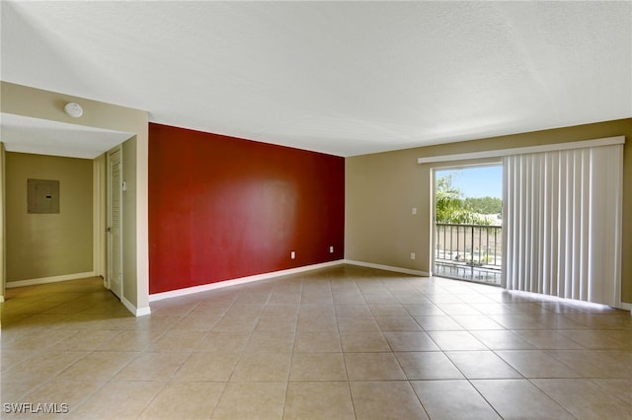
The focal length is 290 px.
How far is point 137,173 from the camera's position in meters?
3.29

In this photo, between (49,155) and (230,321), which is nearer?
(230,321)

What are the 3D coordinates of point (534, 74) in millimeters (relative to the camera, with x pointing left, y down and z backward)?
(-1832, -1137, -2418)

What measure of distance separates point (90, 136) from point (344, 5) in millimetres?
3348

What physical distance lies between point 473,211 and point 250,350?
15.3 ft

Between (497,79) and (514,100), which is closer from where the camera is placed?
(497,79)

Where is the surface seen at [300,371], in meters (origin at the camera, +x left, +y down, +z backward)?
(0.12, 1.24, -2.22)

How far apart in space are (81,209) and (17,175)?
0.96m

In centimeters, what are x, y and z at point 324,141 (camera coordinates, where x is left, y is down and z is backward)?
(-15, -121, -507)

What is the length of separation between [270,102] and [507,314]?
12.2 feet

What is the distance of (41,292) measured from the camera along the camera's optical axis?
4.20 meters

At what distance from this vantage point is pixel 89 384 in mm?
2051

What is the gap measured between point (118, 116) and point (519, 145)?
17.5 ft

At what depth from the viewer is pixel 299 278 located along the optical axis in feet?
16.9

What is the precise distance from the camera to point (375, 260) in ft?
19.9

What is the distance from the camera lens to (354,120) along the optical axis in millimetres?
3766

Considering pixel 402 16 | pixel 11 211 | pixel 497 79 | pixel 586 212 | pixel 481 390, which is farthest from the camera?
pixel 11 211

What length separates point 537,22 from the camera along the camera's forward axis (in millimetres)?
1743

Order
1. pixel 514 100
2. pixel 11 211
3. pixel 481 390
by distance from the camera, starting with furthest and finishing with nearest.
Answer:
1. pixel 11 211
2. pixel 514 100
3. pixel 481 390

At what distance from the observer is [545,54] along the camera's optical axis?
6.90ft

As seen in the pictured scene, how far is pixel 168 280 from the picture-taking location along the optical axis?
399cm

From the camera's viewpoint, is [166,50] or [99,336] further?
[99,336]

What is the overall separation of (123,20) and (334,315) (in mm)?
3193
